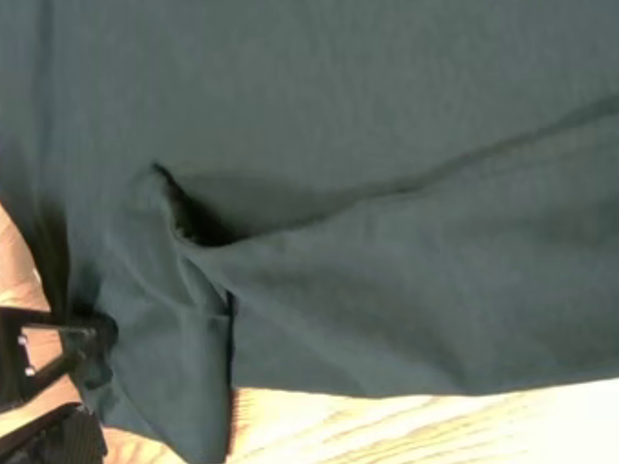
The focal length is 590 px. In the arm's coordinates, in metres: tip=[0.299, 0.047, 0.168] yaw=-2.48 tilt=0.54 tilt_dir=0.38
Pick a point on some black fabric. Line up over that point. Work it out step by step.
Black fabric: at (451, 143)
Spot straight below the gripper: (595, 201)
Error right in the picture ≈ -0.065 m
Error up in the picture ≈ 0.018 m
Picture right, in the arm's axes = (cos(yaw), sin(yaw)) = (cos(-2.48), sin(-2.48)) = (-0.789, -0.614)
Picture up, in the arm's axes = (-sin(yaw), cos(yaw)) = (0.614, -0.789)
Move = error right · picture right + error up · picture up = -0.065 · (-0.789, -0.614) + 0.018 · (0.614, -0.789) = (0.062, 0.026) m
Target = tip + move = (0.299, 0.047) + (0.062, 0.026) = (0.361, 0.073) m
Length of the move = √(0.062² + 0.026²) = 0.067 m
Already lined up (within 0.02 m)? 0.067 ≥ 0.02, so no
